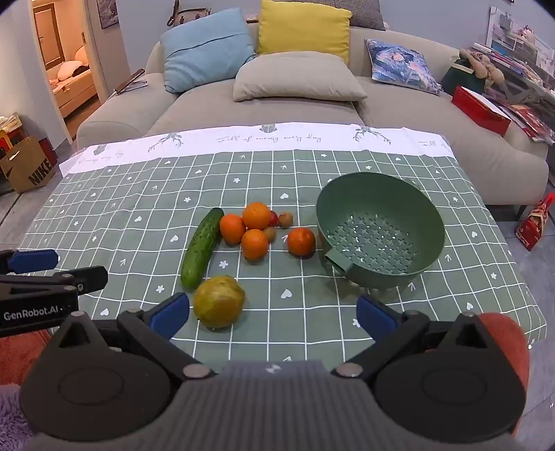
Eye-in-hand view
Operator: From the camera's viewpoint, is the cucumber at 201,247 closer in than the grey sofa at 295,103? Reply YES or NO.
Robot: YES
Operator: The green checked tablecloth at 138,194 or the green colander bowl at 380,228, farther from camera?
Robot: green checked tablecloth
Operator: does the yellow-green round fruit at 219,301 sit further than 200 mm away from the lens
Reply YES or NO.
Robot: YES
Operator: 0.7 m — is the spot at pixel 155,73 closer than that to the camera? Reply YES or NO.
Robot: NO
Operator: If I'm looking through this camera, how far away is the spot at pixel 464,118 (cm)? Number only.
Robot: 76.5
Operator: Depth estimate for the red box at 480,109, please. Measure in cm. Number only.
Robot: 71.3
